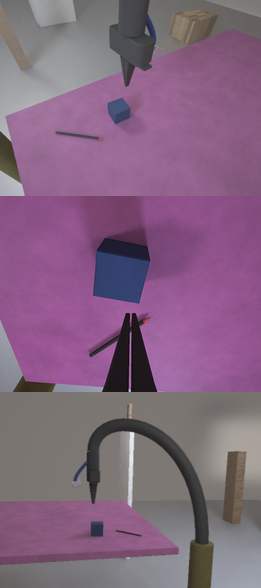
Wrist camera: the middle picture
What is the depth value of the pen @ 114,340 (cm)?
29.3 centimetres
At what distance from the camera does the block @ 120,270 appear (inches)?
6.9 inches
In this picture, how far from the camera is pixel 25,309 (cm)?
27.2 centimetres
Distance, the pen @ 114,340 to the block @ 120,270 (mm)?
159 millimetres
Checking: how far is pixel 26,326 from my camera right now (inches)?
11.5 inches
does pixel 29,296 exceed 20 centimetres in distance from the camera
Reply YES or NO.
YES
